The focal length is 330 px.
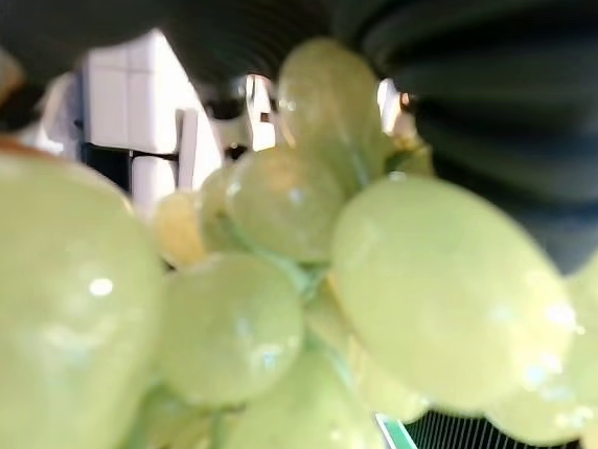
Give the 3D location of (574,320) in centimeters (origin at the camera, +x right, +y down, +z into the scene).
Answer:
(5.4, 1.9, 5.8)

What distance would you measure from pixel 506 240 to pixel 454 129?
2.3 cm

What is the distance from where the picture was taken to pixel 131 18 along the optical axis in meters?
0.073

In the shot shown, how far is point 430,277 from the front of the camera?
0.042 meters

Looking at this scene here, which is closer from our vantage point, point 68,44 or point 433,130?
point 433,130

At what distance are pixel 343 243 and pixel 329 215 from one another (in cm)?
1.2

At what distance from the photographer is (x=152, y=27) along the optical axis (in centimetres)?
7.5

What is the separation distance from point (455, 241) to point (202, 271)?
1.73 inches

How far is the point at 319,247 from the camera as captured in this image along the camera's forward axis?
0.212 ft

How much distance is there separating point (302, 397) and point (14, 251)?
0.034 m

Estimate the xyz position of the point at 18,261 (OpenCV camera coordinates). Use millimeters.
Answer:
(-27, 4, 33)

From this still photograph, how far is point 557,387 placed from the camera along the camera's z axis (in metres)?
0.048

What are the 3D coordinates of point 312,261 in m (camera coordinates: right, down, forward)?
(0.003, 0.007, 0.064)

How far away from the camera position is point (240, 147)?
11.6 centimetres

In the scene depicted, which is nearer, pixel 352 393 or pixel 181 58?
pixel 352 393

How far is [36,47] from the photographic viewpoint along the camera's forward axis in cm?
8.9

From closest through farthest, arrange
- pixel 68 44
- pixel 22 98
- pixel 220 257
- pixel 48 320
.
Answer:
pixel 48 320 → pixel 220 257 → pixel 68 44 → pixel 22 98

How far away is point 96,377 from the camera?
0.036 meters

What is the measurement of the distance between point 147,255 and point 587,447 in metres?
0.118

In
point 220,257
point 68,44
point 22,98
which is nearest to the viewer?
point 220,257

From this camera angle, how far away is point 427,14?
52mm

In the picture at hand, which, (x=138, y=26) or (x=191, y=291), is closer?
(x=191, y=291)

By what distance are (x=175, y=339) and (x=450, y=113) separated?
6.1 cm
